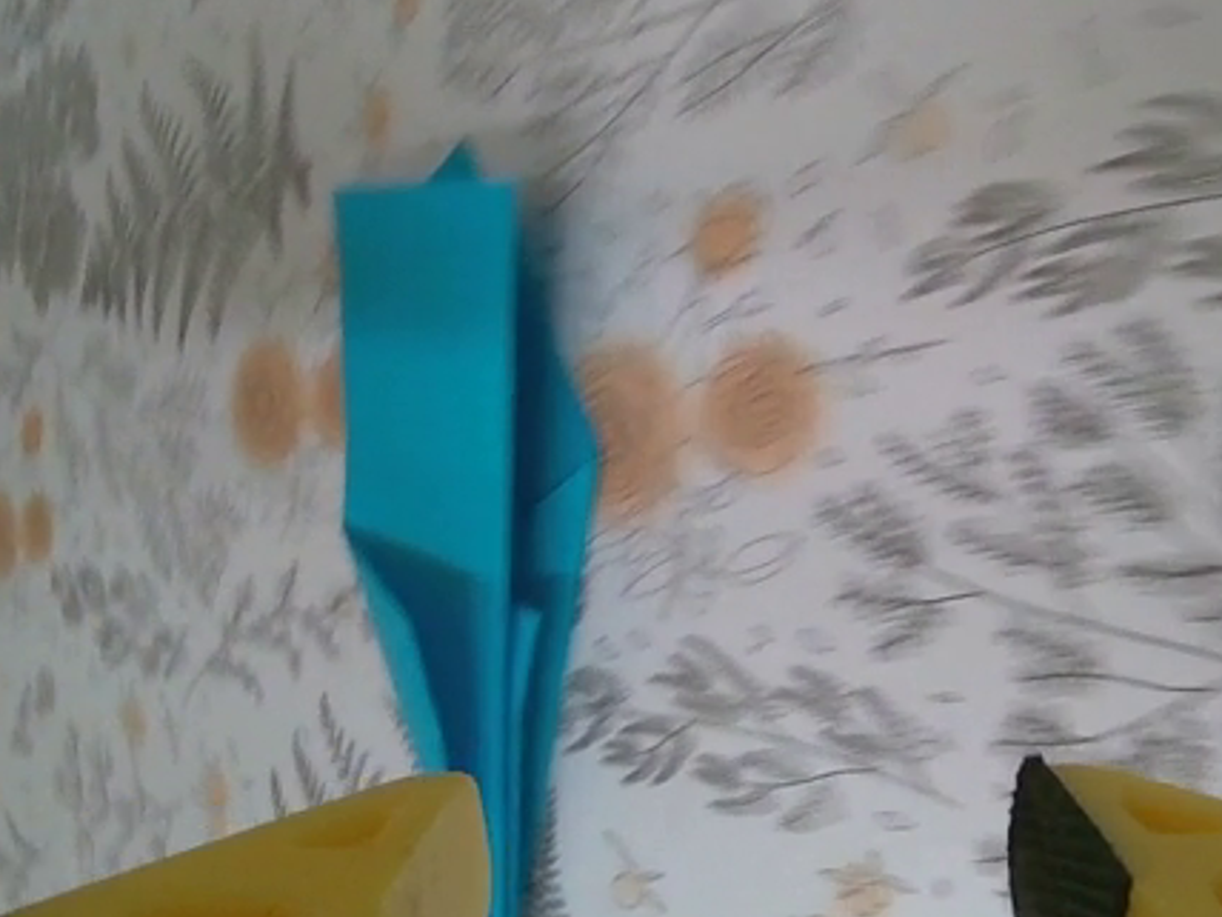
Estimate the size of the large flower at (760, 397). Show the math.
True size ~ 2.9 cm
Endpoints: (760, 338), (760, 475)
Size in the image = 475 - 338 = 137 px
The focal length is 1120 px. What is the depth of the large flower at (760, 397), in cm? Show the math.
Depth = focal length * true size / size in the image = 1120 * 2.9 / 137 = 23.7 cm
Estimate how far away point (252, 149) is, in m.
0.354
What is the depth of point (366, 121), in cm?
31.9
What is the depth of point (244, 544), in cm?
35.4
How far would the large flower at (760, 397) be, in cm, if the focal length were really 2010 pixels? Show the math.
Depth = focal length * true size / size in the image = 2010 * 2.9 / 137 = 42.5 cm
